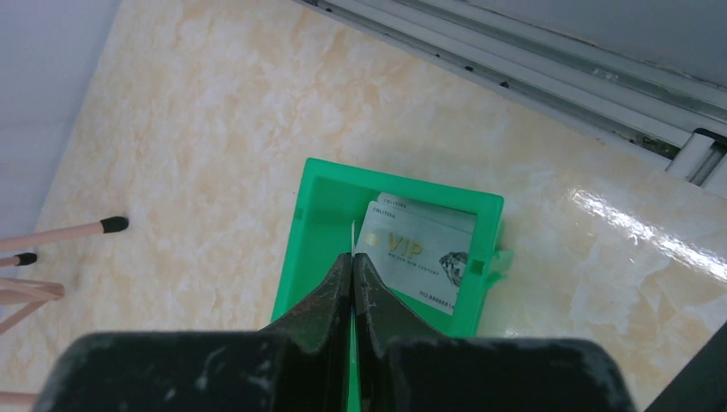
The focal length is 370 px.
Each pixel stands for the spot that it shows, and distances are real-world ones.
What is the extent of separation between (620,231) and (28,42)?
66.9cm

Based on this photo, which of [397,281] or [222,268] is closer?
[397,281]

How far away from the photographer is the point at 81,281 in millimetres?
506

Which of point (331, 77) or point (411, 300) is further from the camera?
point (331, 77)

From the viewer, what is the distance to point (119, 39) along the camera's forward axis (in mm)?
502

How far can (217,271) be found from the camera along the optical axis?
1.229 ft

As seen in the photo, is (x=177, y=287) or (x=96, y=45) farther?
(x=96, y=45)

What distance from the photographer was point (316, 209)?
9.24 inches

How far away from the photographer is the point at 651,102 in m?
0.23

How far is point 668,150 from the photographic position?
8.74 inches

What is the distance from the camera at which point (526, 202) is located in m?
0.24

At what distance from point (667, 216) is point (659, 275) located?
3.3 centimetres

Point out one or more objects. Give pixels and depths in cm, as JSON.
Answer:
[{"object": "green tray", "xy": [309, 232], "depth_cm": 23.3}, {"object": "thin credit card", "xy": [351, 236], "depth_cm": 27.7}]

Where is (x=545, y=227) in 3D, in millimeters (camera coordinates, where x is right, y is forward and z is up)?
(115, 233, -12)

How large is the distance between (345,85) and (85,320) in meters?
0.47

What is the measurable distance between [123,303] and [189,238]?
146mm

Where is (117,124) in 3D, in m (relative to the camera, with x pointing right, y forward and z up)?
(-0.328, 0.488, 0.112)

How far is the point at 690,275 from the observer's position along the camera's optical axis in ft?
0.65
